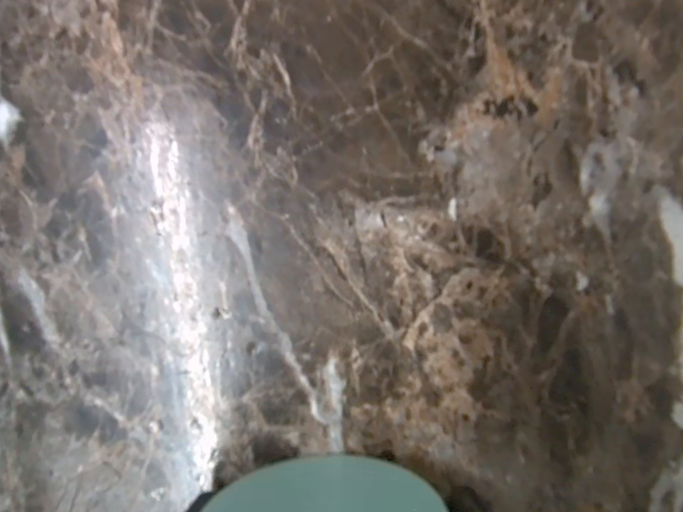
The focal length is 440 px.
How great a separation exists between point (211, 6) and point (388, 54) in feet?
0.129

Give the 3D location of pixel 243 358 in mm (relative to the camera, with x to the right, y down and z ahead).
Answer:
(-22, 21, 96)

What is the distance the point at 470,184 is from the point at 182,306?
0.222 ft

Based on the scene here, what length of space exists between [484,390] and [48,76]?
0.115 metres

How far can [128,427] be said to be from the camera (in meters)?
0.096

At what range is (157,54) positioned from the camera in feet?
0.312

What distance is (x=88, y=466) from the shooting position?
0.096 m

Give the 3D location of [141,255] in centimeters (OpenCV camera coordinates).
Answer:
(-4.4, 0.0, 9.6)

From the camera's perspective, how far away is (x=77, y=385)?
0.315 feet

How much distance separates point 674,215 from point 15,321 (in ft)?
0.481

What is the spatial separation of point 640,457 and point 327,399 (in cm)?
7.0

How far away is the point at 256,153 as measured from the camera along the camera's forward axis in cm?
9.6

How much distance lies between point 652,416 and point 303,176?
91mm

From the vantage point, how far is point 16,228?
0.095 metres

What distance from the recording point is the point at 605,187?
96 millimetres

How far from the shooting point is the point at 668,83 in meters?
0.096

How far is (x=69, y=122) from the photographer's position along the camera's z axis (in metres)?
0.095

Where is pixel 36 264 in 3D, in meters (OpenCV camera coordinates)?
(-0.067, 0.002, 0.095)
